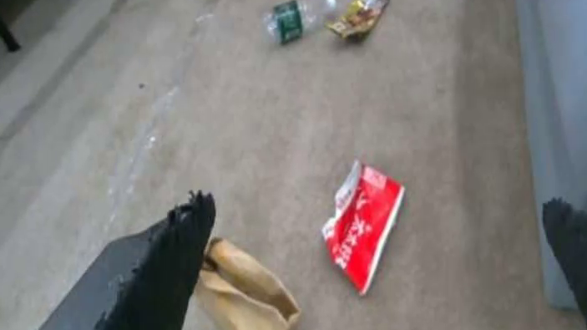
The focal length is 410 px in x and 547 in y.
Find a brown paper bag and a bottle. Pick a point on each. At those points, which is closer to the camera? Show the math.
Brown paper bag: at (243, 296), depth ≈ 55.4 cm
Bottle: at (296, 16), depth ≈ 92.8 cm
Depths: 55.4 < 92.8
Closer to the camera: brown paper bag
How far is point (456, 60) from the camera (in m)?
0.856
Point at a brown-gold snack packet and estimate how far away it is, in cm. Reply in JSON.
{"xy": [360, 18], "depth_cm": 96.3}
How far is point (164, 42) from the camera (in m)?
1.032
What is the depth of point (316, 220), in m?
0.671
